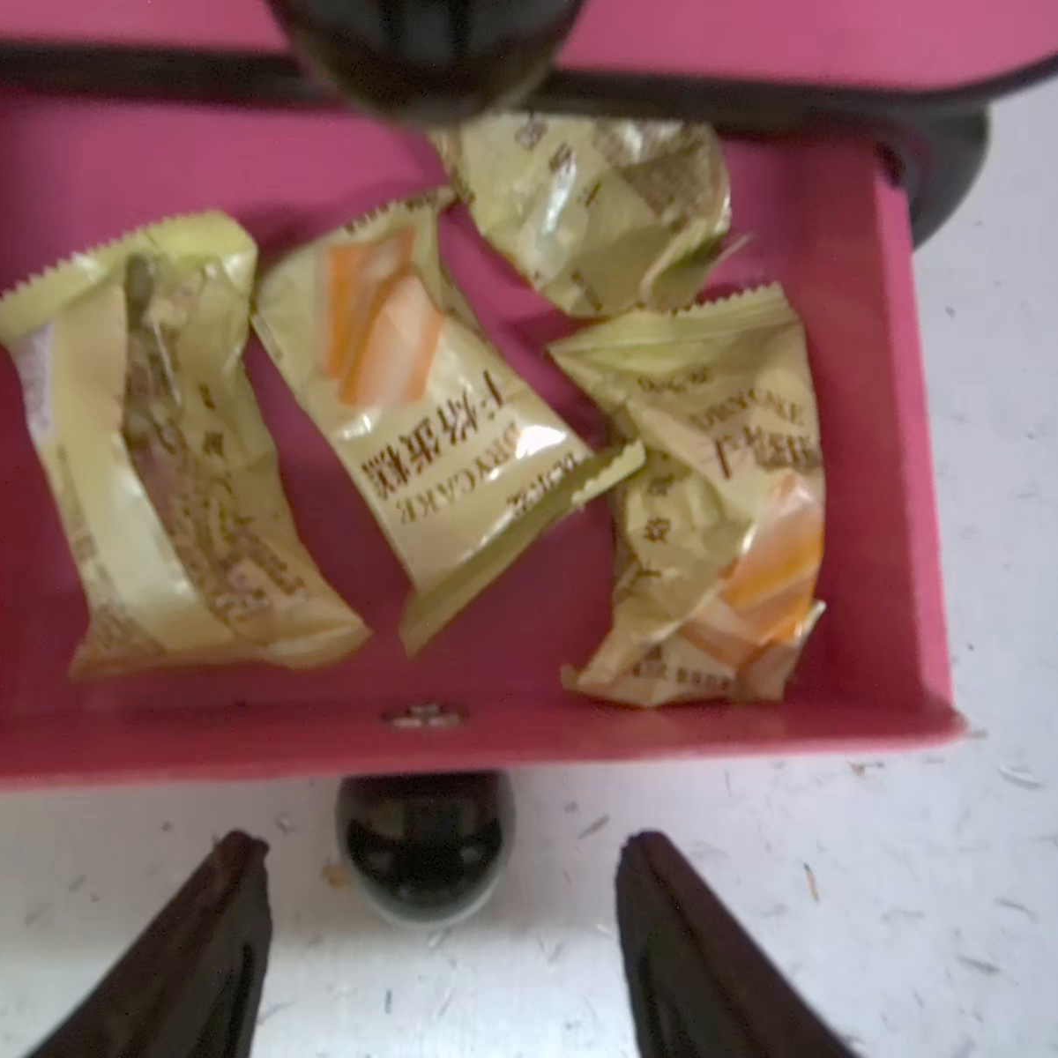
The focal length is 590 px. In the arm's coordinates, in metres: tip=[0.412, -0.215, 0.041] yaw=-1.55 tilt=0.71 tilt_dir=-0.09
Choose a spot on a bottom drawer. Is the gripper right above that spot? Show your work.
Bottom drawer: pixel (0, 178)
Spot straight below the gripper: (446, 854)
Offset right in the image ≈ -0.086 m
Offset up in the image ≈ 0.115 m
Image right, in the arm's axes = (cos(yaw), sin(yaw)) = (cos(-1.55), sin(-1.55)) = (0.021, -1.000)
Image up, in the arm's axes = (-sin(yaw), cos(yaw)) = (1.000, 0.021)
Move = offset right × image right + offset up × image up = -0.086 × (0.021, -1.000) + 0.115 × (1.000, 0.021) = (0.113, 0.088) m
Goal = tip + move = (0.412, -0.215) + (0.113, 0.088) = (0.525, -0.127) m
Distance to move = √(0.113² + 0.088²) = 0.143 m
Lined up (within 0.02 m)? 0.143 ≥ 0.02, so no
